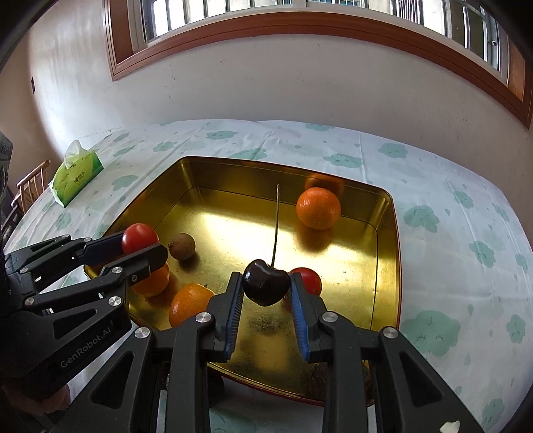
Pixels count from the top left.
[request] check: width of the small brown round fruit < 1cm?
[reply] Nope.
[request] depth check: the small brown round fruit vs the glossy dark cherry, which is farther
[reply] small brown round fruit
